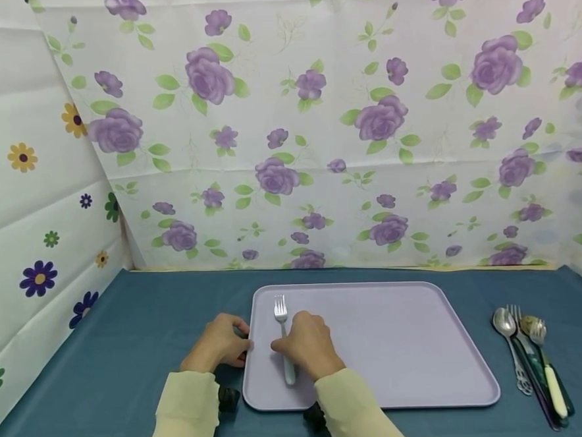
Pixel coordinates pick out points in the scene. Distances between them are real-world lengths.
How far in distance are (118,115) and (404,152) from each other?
0.491 m

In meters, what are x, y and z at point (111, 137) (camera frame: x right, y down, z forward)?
(-0.300, -0.150, 0.540)

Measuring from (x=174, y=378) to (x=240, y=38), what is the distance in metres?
0.525

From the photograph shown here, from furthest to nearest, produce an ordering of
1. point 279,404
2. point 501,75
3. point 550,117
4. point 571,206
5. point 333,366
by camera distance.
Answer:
1. point 571,206
2. point 550,117
3. point 501,75
4. point 279,404
5. point 333,366

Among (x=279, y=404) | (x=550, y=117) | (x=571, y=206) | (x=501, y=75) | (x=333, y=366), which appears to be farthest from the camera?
(x=571, y=206)

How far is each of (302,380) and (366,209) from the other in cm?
36.5

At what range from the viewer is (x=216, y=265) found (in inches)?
29.04

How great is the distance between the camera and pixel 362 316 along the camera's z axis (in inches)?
23.50

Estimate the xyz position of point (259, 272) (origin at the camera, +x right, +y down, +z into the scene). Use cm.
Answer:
(-7.2, 13.9, 73.9)

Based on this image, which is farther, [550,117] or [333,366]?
[550,117]

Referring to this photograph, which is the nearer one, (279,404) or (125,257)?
(279,404)

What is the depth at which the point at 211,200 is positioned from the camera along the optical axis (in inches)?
25.07

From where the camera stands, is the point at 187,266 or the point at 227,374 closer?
the point at 227,374

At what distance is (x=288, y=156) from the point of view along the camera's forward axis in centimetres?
58.9

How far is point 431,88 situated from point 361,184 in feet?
0.677

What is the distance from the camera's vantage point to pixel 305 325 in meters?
0.474

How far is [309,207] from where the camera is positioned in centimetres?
65.4

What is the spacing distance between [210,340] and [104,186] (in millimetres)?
373

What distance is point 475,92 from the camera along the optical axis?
0.534 m

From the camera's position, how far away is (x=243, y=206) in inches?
25.42

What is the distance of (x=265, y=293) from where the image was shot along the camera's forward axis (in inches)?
25.47

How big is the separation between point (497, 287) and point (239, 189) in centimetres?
57.7

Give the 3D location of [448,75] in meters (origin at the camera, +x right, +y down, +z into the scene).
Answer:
(0.248, -0.250, 0.520)
